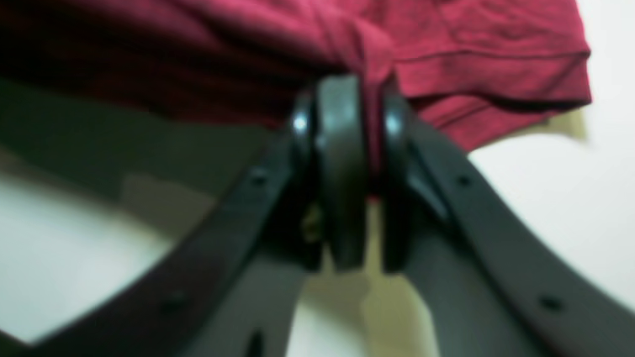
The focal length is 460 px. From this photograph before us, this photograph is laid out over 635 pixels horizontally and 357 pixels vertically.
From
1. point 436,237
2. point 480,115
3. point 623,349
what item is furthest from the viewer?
point 480,115

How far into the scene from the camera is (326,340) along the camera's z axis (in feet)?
0.64

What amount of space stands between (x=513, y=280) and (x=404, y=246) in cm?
4.1

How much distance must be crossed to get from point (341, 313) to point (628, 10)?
18.8cm

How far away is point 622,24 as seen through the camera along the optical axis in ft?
0.63

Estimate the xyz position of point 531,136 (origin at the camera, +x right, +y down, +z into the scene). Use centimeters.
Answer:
(9.5, -1.8, 19.4)

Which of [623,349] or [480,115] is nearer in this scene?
[623,349]

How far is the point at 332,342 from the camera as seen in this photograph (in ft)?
0.64

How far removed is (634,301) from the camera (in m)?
0.19

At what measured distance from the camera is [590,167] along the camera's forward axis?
191mm

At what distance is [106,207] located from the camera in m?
0.22

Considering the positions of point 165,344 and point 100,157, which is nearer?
point 165,344

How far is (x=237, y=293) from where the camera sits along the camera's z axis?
0.07 meters

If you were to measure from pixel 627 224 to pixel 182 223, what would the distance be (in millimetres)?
195

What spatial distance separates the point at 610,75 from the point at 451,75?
0.279ft

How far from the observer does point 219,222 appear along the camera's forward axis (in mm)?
77

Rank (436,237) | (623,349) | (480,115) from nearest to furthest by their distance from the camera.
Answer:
(623,349)
(436,237)
(480,115)

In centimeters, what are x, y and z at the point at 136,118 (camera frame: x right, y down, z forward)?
(-8.2, -2.8, 21.9)

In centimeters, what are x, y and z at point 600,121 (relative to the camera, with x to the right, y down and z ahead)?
(12.6, -2.5, 19.1)

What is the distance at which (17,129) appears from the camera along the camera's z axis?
22.8cm

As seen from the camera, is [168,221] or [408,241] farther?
[168,221]

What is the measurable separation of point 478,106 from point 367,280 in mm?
84

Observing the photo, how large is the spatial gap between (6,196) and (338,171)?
0.20 metres
